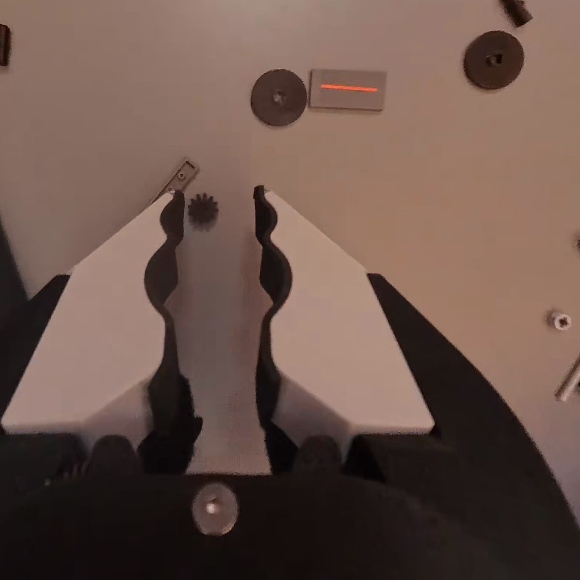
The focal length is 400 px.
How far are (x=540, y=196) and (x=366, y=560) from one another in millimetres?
188

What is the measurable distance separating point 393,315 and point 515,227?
0.134m

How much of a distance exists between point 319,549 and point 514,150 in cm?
18.8

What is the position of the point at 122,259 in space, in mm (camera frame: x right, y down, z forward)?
(-41, -7, 91)

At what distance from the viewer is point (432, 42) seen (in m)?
0.171

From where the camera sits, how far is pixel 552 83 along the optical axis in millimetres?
184

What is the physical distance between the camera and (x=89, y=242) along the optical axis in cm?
16.6

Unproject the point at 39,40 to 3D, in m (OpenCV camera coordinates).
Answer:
(-0.108, -0.108, 0.143)

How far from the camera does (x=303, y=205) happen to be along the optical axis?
7.03 inches

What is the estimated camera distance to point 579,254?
0.202 m

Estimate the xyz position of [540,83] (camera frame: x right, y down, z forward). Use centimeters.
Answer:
(10.5, -9.0, 18.3)

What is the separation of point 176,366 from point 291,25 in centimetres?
15.4

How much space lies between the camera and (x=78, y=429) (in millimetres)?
61

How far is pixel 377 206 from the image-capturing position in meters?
0.184

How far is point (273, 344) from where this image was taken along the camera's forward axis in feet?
0.259

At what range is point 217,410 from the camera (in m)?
0.193
